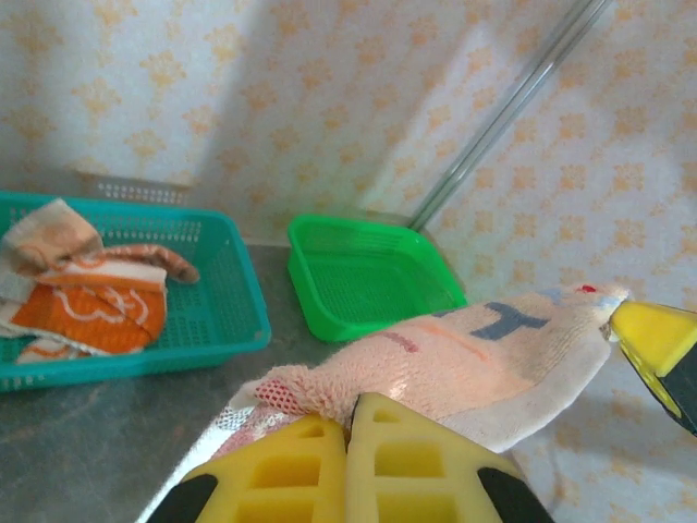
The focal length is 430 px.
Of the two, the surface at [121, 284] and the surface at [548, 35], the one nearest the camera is the surface at [121, 284].
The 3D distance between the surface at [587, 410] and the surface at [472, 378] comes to 74.8 cm.
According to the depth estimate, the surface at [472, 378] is 13.1 cm from the camera.
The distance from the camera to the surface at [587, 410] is 73.4 cm.
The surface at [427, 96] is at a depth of 78.5 cm.
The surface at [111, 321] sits 56.5 cm from the camera.
